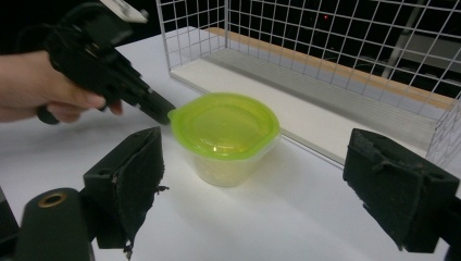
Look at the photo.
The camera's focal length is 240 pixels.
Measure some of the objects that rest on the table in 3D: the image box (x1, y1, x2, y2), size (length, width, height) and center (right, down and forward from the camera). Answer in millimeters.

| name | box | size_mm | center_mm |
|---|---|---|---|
| plastic container with green lid | [169, 92, 279, 186] | [102, 98, 63] | [-4, 16, 257] |

